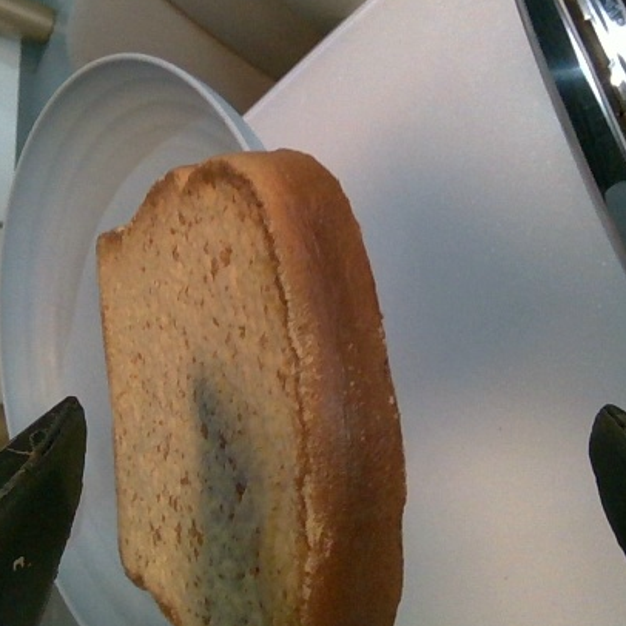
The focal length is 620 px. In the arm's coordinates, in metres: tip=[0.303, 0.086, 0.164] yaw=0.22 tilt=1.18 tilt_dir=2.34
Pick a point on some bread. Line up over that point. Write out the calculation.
Bread: pixel (242, 401)
Where the gripper would land: (334, 423)
Gap right in the image ≈ -0.020 m
Gap up in the image ≈ 0.006 m
Image right, in the arm's axes = (cos(yaw), sin(yaw)) = (cos(0.22), sin(0.22)) = (0.976, 0.218)
Image up, in the arm's axes = (-sin(yaw), cos(yaw)) = (-0.218, 0.976)
Move = gap right × image right + gap up × image up = -0.020 × (0.976, 0.218) + 0.006 × (-0.218, 0.976) = (-0.021, 0.001) m
Target = tip + move = (0.303, 0.086) + (-0.021, 0.001) = (0.282, 0.087) m
Length of the move = √((-0.021)² + 0.001²) = 0.021 m
Already lined up (within 0.02 m)? 0.021 ≥ 0.02, so no
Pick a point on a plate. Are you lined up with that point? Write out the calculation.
Plate: pixel (63, 249)
Where the gripper would land: (334, 423)
Gap right in the image ≈ -0.179 m
Gap up in the image ≈ 0.098 m
Image right, in the arm's axes = (cos(yaw), sin(yaw)) = (cos(0.22), sin(0.22)) = (0.976, 0.218)
Image up, in the arm's axes = (-sin(yaw), cos(yaw)) = (-0.218, 0.976)
Move = gap right × image right + gap up × image up = -0.179 × (0.976, 0.218) + 0.098 × (-0.218, 0.976) = (-0.196, 0.057) m
Target = tip + move = (0.303, 0.086) + (-0.196, 0.057) = (0.107, 0.143) m
Length of the move = √((-0.196)² + 0.057²) = 0.204 m
Lined up (within 0.02 m)? 0.204 ≥ 0.02, so no
